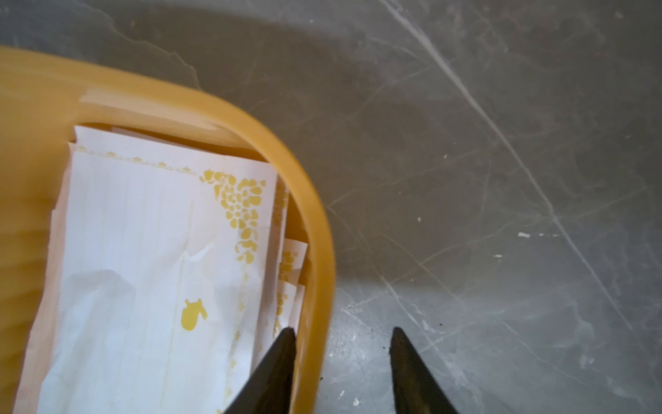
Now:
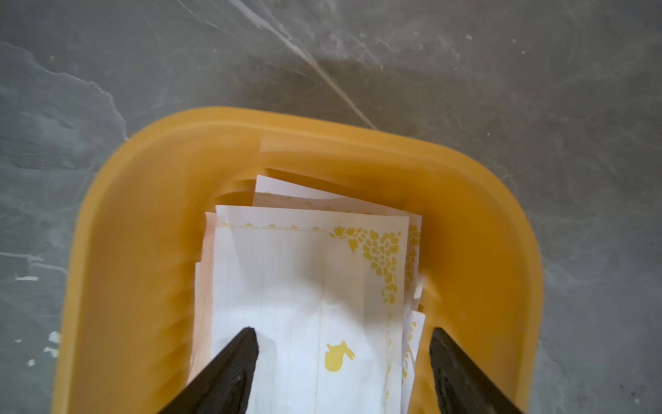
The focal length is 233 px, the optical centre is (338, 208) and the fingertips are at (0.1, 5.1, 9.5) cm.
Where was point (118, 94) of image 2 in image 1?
[201, 68]
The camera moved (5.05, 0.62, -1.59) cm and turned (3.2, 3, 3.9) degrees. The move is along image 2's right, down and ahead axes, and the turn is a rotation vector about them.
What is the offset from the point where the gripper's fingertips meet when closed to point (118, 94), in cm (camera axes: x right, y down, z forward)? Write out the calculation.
Same point in image 1: (201, 68)
Lens distortion: small
With the camera's turn undone = (201, 68) rotated by (-3.2, -3, -3.9) degrees = (180, 91)
Disparity in x = 180 - 118 = 62 px
Pixels from centre = 180 - 338 = -158 px
Depth = (focal length * move right - pixels from centre * move ahead) / disparity = (233 * 5.05 - (-158) * (-1.59)) / 62 = (1176.65 - 251.22) / 62 = 925.43 / 62 = 14.9 cm
Right of the camera ~ -14.1 cm
Down from the camera ~ -6.9 cm
Offset = (right, down, depth) - fingertips = (-14.1, -6.9, 14.9) - (0.1, 5.1, 9.5) = (-14.2, -12.0, 5.4) cm
Between the fingers? no
